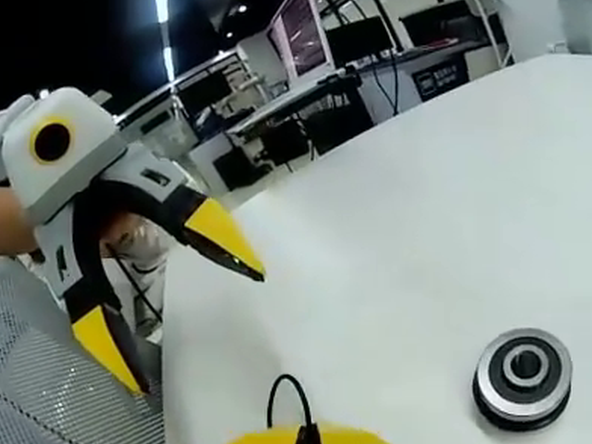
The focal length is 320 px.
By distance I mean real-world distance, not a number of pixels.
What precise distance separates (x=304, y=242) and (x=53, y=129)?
23.2 centimetres

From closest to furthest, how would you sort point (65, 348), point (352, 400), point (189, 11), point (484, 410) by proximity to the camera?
point (484, 410) → point (352, 400) → point (65, 348) → point (189, 11)

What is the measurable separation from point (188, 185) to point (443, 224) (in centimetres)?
18.0

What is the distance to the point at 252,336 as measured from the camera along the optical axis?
21.7 cm

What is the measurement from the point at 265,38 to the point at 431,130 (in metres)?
5.385

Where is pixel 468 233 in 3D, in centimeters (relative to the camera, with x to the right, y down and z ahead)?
(12.1, 0.4, 20.2)

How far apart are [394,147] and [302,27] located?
0.443 m

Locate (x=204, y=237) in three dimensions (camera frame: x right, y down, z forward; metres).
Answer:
(-0.044, 0.007, 0.149)

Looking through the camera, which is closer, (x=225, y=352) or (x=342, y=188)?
(x=225, y=352)

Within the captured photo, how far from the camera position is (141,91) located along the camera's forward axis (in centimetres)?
439.3

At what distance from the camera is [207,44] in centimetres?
432.4

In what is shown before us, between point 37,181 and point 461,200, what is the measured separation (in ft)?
0.985

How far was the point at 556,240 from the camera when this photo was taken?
153 millimetres

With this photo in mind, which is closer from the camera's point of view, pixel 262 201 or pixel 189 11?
pixel 262 201

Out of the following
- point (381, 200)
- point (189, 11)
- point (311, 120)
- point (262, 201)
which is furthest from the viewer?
point (189, 11)

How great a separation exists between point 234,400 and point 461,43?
7.834ft

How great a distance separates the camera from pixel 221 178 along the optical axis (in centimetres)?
364.5

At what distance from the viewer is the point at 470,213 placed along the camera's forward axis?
0.219 meters

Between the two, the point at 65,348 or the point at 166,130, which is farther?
the point at 166,130

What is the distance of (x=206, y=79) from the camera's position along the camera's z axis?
3120 millimetres

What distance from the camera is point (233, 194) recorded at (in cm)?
365.8

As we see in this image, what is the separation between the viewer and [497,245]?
178 millimetres

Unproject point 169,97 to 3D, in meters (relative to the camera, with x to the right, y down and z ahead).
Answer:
(-1.996, -2.079, 4.632)
